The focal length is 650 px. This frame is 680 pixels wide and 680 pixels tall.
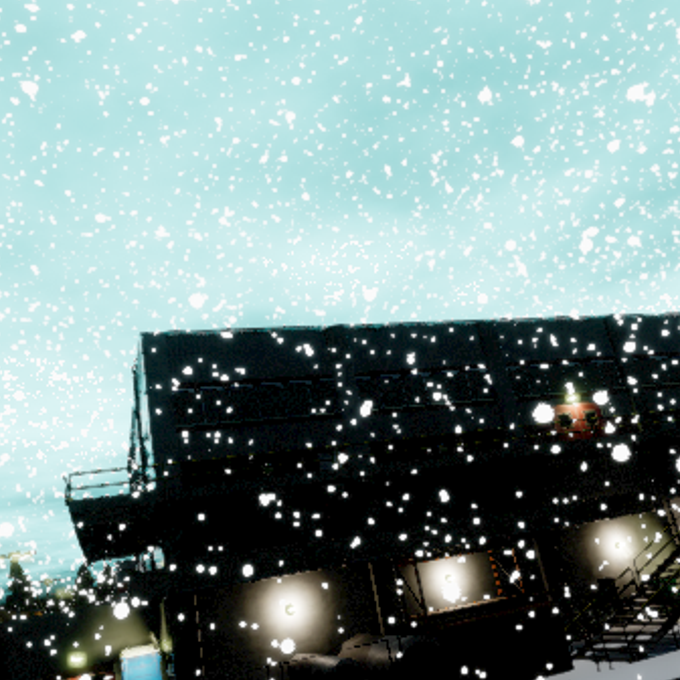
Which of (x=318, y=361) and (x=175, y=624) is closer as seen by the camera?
(x=175, y=624)

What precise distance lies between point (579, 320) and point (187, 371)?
28522 millimetres

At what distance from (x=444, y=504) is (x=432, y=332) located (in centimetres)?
831

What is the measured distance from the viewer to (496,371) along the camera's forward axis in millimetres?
31430

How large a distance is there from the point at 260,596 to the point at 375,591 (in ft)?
15.3

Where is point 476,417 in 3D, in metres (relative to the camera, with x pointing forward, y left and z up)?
(30.22, -6.40, -3.87)

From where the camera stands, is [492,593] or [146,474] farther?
[146,474]

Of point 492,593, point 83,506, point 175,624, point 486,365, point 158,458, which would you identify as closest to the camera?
point 83,506

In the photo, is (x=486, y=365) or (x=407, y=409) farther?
(x=486, y=365)

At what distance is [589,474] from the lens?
102 ft

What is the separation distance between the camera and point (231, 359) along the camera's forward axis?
2755 cm

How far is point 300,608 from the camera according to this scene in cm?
2416

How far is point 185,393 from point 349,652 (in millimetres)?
11938

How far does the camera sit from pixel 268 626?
77.2 feet

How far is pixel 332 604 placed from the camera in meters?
24.6

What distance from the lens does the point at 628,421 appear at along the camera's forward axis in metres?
33.0

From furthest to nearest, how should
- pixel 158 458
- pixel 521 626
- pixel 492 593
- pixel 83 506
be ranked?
1. pixel 492 593
2. pixel 158 458
3. pixel 83 506
4. pixel 521 626

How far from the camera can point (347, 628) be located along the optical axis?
24.4 metres

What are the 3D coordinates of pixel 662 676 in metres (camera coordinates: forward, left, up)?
(15.84, -8.23, -8.68)

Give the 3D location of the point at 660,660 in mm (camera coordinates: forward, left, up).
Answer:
(17896, -9210, -9318)

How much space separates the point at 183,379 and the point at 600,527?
2033cm

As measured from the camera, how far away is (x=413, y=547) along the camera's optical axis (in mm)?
25214

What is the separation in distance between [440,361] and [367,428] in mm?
5268
